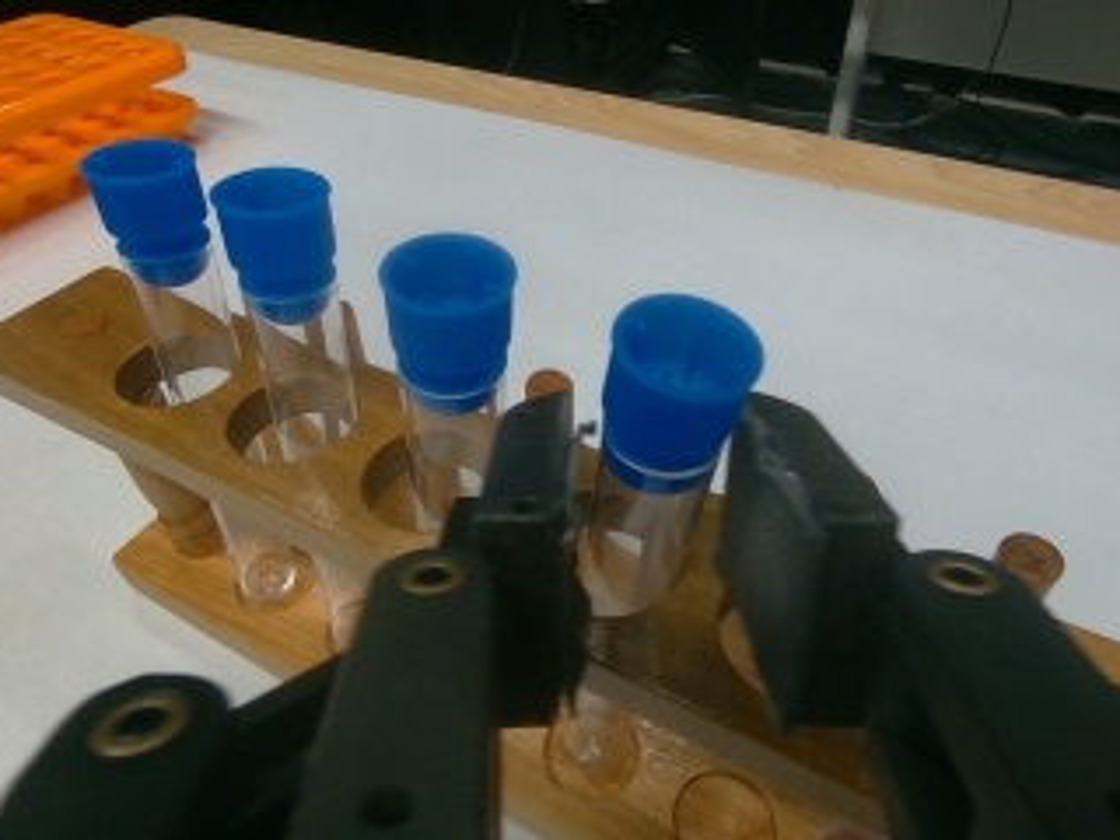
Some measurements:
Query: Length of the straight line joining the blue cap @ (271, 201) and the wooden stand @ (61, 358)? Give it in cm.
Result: Roughly 7cm in a straight line.
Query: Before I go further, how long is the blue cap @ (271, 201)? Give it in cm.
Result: It's about 2cm long.
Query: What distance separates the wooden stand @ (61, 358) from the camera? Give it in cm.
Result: Roughly 15cm.
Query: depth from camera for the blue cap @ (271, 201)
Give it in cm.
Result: It's about 11cm away.
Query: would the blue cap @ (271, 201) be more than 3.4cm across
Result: No
